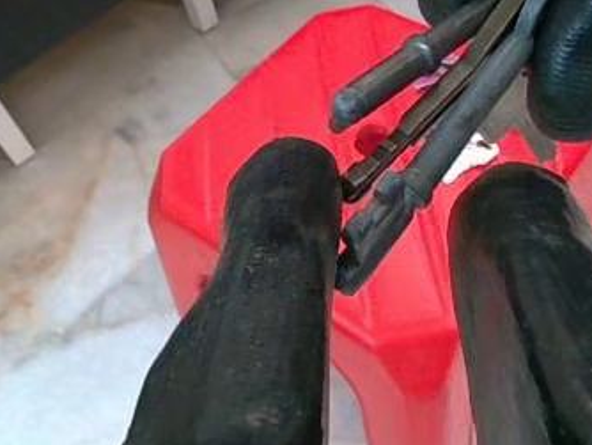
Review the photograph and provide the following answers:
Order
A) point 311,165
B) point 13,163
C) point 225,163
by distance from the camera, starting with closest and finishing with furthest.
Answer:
point 311,165, point 225,163, point 13,163

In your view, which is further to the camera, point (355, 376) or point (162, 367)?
point (355, 376)

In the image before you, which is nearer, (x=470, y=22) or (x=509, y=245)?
(x=509, y=245)

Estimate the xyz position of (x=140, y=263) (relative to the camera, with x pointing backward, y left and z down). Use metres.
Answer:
(-1.024, 0.214, 0.055)

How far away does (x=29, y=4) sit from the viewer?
926mm

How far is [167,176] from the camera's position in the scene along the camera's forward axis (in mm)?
541

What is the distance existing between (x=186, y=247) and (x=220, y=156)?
71 millimetres

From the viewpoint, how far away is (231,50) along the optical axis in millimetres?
1235

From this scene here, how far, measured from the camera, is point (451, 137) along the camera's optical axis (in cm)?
10.1

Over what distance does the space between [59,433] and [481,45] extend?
2.986 feet

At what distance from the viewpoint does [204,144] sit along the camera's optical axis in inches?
21.76

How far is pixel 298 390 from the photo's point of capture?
6.2cm

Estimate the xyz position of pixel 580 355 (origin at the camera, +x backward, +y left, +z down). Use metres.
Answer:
(-0.062, -0.025, 0.012)

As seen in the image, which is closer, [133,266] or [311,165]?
[311,165]

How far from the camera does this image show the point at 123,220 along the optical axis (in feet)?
3.510

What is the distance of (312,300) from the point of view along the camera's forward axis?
71 mm

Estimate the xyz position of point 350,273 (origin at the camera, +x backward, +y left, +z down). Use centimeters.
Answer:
(-10.1, -0.8, 0.7)

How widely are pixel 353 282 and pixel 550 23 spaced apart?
0.046 metres

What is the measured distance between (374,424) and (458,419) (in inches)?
2.31

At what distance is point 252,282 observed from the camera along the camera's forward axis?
72 mm

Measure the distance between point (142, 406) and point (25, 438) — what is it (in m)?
0.935

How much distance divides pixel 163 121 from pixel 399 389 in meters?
0.812

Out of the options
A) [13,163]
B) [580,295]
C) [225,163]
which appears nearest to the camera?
[580,295]
